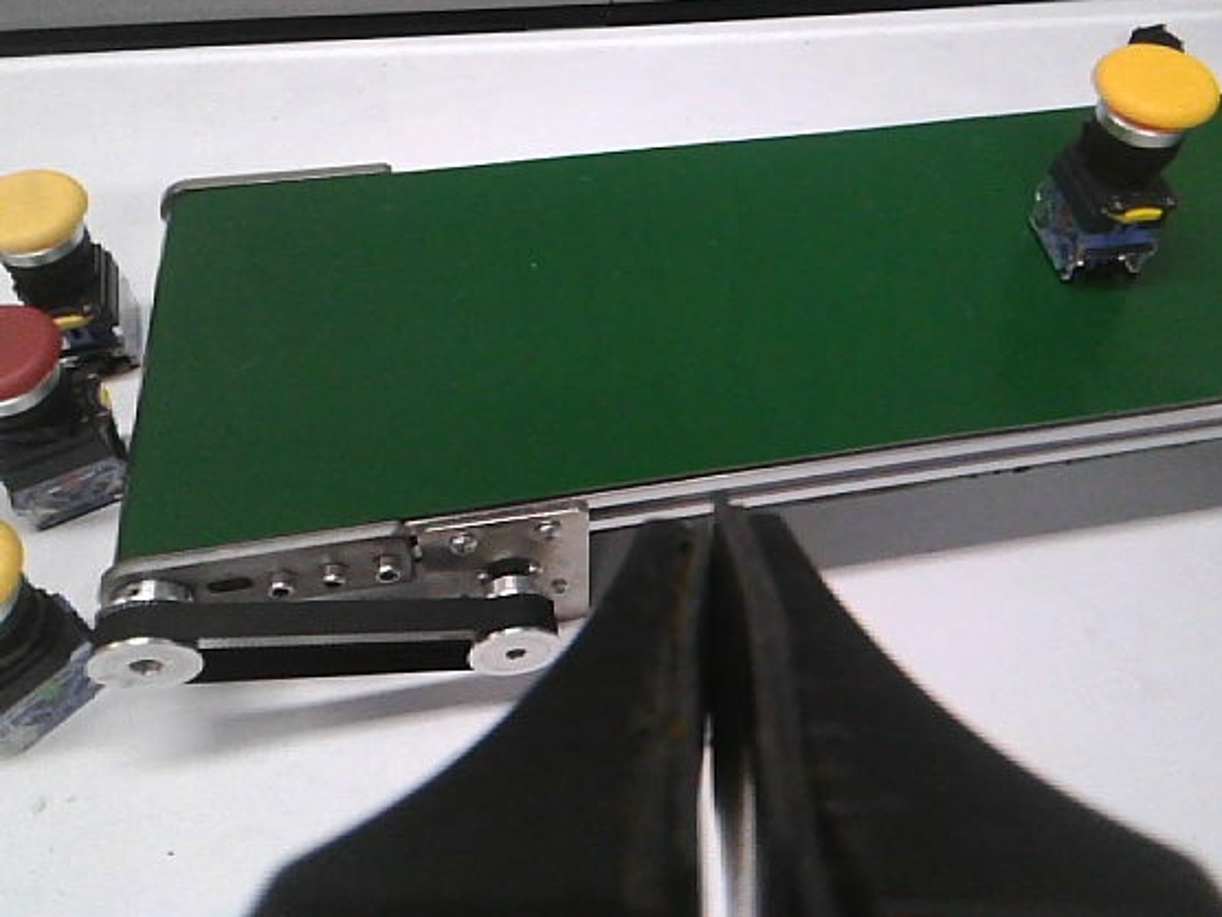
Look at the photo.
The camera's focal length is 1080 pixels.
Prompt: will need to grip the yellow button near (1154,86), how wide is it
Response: ~36 millimeters

